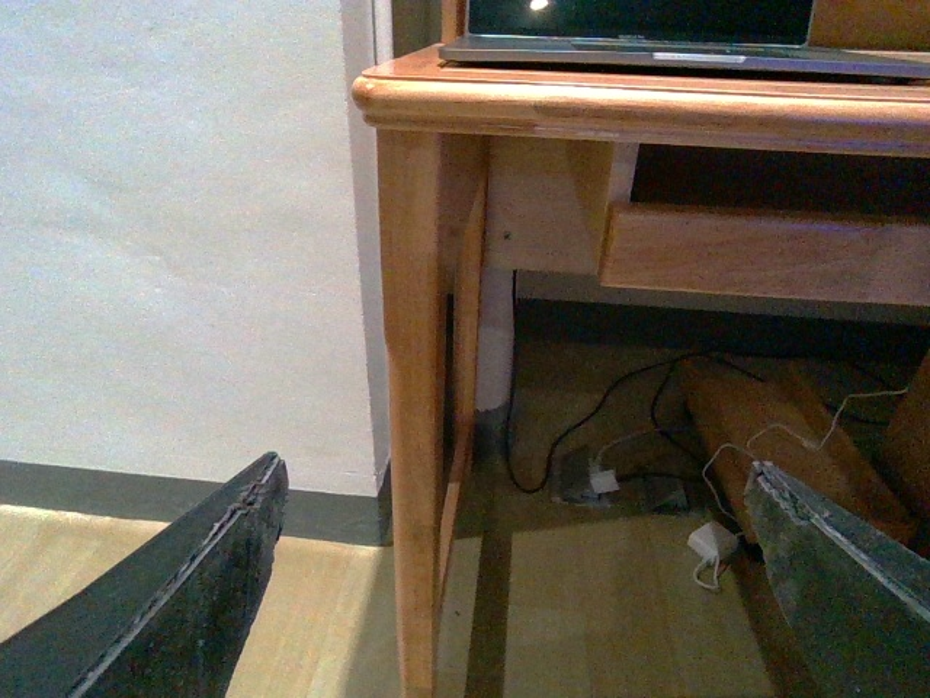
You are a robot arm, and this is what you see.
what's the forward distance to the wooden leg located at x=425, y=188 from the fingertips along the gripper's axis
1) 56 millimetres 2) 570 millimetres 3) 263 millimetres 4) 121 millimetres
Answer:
3
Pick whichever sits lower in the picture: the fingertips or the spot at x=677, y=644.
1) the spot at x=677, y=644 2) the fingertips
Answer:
1
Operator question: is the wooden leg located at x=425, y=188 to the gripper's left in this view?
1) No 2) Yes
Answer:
2
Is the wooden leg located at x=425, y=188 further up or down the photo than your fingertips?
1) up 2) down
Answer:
1
